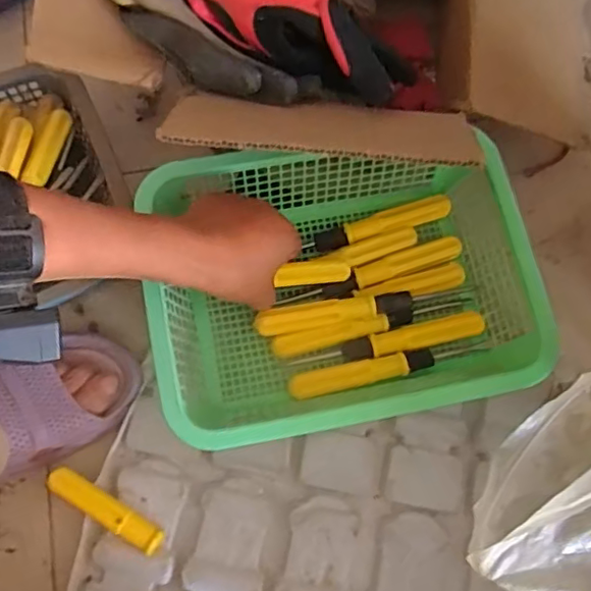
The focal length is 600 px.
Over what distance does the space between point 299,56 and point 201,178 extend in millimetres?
120

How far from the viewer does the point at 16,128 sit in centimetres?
50.1

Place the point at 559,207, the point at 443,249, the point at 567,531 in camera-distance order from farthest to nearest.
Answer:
1. the point at 559,207
2. the point at 443,249
3. the point at 567,531

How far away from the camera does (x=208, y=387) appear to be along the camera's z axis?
470mm

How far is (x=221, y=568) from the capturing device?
1.464 ft

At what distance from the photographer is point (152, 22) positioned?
0.454 meters

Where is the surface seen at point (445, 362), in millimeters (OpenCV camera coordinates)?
(123, 55, 491)

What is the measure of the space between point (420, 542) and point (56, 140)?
0.448m

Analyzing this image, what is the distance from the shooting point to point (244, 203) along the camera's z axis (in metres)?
0.434

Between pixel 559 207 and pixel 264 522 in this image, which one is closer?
pixel 264 522

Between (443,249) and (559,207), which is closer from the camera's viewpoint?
(443,249)

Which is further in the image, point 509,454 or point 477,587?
point 477,587

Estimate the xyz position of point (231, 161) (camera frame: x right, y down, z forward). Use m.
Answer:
(-0.049, -0.103, 0.459)

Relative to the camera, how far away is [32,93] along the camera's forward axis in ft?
1.766

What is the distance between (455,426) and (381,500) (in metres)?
0.084

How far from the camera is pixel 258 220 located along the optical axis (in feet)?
1.370

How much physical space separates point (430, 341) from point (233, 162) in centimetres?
21.2

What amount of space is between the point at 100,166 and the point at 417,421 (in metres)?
0.359

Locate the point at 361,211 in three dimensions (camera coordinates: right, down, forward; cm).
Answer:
(5.8, -7.5, 53.3)

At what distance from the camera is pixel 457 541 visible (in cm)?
45.7

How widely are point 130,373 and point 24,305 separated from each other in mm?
168

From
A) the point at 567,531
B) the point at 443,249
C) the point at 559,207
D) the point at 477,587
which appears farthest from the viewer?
the point at 559,207

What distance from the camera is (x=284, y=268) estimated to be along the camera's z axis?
0.472 meters
